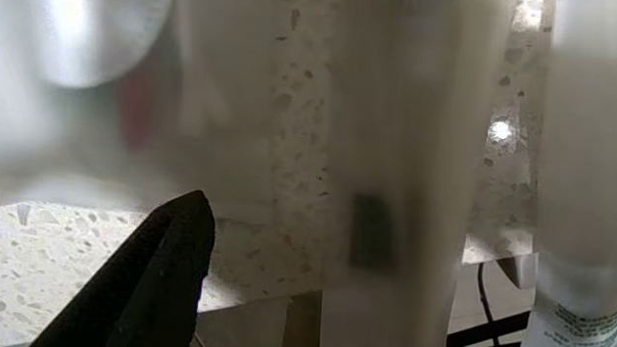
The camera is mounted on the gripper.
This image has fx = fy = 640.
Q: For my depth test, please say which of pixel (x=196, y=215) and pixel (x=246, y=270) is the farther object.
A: pixel (x=246, y=270)
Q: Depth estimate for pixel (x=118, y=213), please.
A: around 17 centimetres
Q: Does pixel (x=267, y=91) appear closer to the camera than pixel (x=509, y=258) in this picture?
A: yes
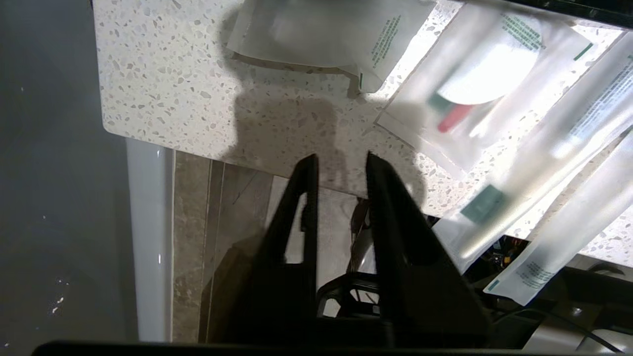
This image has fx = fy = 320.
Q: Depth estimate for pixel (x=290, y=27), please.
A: around 19 centimetres
